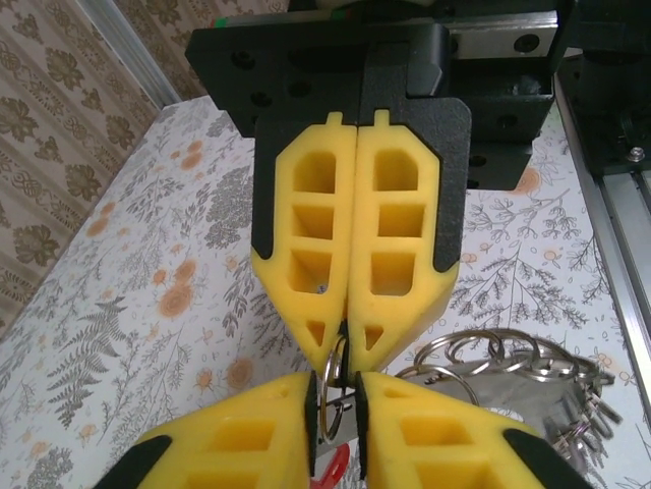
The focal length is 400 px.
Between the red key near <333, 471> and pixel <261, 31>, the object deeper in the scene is the red key near <333, 471>.
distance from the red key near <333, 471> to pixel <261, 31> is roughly twenty-nine centimetres
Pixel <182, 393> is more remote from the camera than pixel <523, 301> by six centimetres.
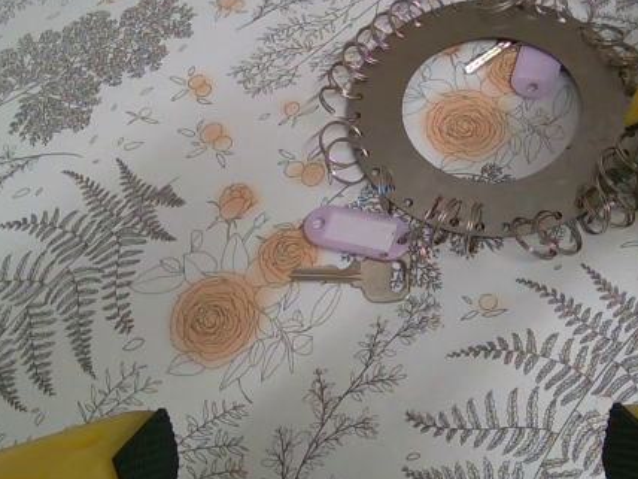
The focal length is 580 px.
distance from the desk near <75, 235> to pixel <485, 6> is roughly twenty-four centimetres
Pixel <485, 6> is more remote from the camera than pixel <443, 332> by seven centimetres.
